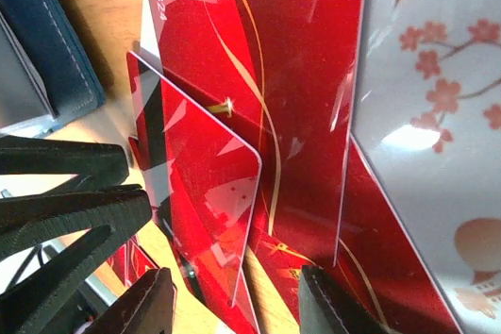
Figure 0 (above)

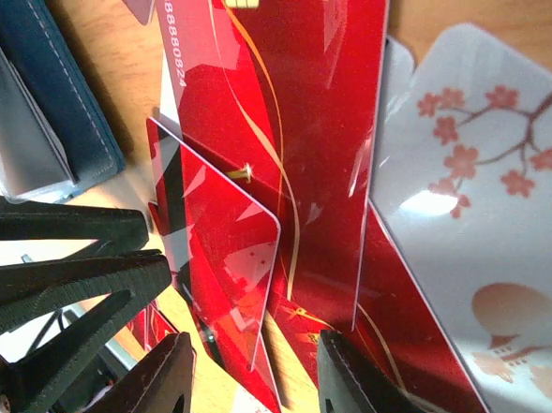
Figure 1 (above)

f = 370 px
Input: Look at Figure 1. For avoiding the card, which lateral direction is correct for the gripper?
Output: left
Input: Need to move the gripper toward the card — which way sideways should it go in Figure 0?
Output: right
